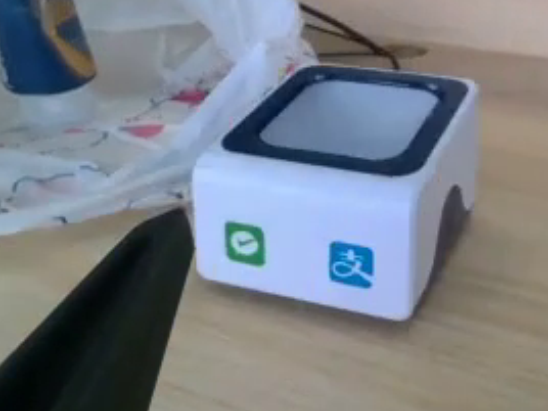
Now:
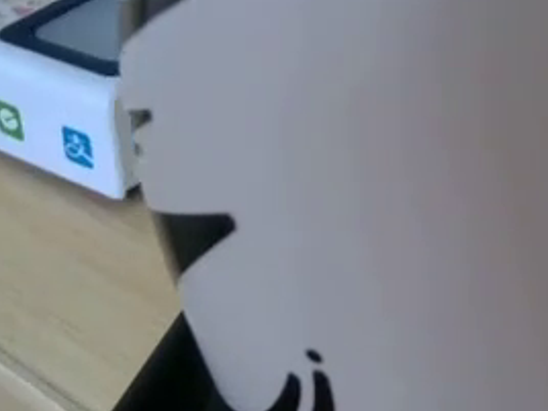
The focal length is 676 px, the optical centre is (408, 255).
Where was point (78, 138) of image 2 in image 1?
[355, 253]
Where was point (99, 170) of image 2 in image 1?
[380, 288]
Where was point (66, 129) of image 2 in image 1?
[337, 245]
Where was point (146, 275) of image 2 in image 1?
[483, 404]
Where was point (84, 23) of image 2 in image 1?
[313, 122]
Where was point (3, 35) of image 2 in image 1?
[229, 146]
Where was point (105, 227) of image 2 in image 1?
[399, 355]
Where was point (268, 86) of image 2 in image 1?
out of view
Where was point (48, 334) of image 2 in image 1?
out of view
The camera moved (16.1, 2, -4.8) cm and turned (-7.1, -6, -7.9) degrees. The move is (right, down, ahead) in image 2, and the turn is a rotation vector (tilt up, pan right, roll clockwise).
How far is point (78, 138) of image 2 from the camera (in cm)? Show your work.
Same point in image 1: (355, 253)
Lens distortion: small
With the camera's turn undone = (355, 253) rotated by (7.1, 6, 7.9) degrees = (432, 167)
Disparity in x = 432 - 78 = 354 px
Pixels from centre = 432 - 408 = 24 px
Depth = (focal length * move right - pixels from centre * move ahead) / disparity = (676 * 16.1 - 24 * (-4.8)) / 354 = (10883.6 - (-115.2)) / 354 = 10998.8 / 354 = 31.1 cm
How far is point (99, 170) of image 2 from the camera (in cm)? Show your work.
Same point in image 1: (380, 288)
Lens distortion: small
With the camera's turn undone = (380, 288) rotated by (7.1, 6, 7.9) degrees = (452, 205)
Disparity in x = 452 - 99 = 353 px
Pixels from centre = 452 - 408 = 44 px
Depth = (focal length * move right - pixels from centre * move ahead) / disparity = (676 * 16.1 - 44 * (-4.8)) / 353 = (10883.6 - (-211.2)) / 353 = 11094.8 / 353 = 31.4 cm
